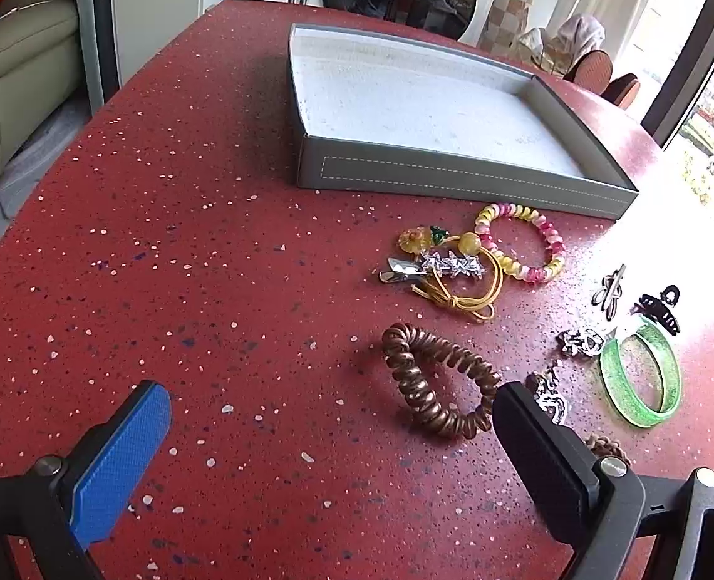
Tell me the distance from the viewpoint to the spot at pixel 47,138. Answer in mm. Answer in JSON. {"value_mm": 858}
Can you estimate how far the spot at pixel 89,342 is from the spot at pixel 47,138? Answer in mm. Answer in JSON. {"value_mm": 1223}
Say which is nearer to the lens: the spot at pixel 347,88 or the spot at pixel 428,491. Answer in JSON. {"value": "spot at pixel 428,491"}
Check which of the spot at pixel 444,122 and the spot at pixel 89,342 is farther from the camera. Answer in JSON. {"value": "spot at pixel 444,122"}
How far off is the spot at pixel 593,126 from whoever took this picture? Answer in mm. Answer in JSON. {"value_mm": 424}
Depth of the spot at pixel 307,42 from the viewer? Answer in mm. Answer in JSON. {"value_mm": 313}
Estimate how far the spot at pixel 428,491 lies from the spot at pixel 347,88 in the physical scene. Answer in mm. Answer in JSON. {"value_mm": 300}
